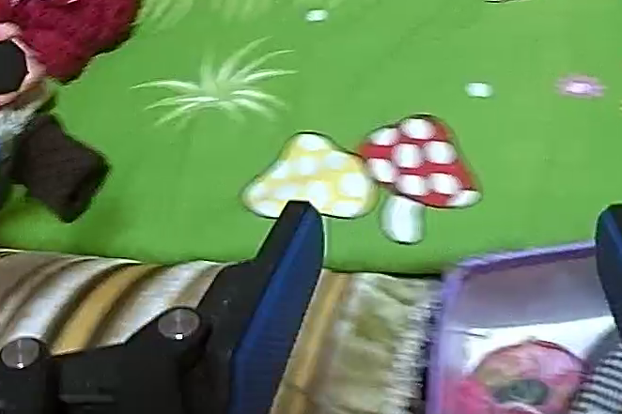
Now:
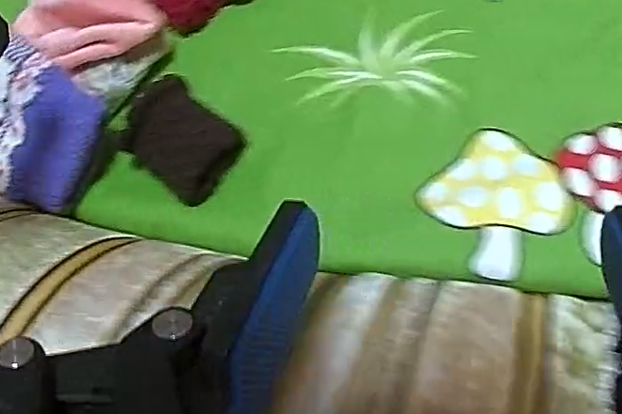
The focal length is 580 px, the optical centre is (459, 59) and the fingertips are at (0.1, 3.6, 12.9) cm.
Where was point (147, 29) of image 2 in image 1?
[29, 80]
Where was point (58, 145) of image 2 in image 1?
out of view
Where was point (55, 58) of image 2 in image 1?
out of view
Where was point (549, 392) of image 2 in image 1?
[331, 350]
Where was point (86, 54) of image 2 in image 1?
out of view
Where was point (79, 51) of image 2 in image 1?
out of view
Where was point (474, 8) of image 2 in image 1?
[299, 30]
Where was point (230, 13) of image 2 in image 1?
[100, 60]
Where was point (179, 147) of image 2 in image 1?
[51, 174]
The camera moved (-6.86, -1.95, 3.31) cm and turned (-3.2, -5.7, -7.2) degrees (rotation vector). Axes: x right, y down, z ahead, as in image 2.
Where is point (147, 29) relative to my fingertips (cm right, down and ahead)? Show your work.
In image 1: (29, 80)
Lens distortion: too large to triangulate
Estimated depth ≈ 27.0 cm
Right of the camera ≈ -16.3 cm
Down from the camera ≈ -1.5 cm
From the fingertips = (right, down, depth) − fingertips = (-16.3, -1.5, 27.0) − (0.1, 3.6, 12.9) = (-16.4, -5.1, 14.1) cm
Between the fingers? no
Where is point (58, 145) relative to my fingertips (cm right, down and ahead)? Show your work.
In image 1: out of view, so can't triangulate
Estimated depth ≈ 22.4 cm
Right of the camera ≈ -19.0 cm
Down from the camera ≈ 4.1 cm
From the fingertips = (right, down, depth) − fingertips = (-19.0, 4.1, 22.4) − (0.1, 3.6, 12.9) = (-19.1, 0.5, 9.5) cm
Between the fingers? no
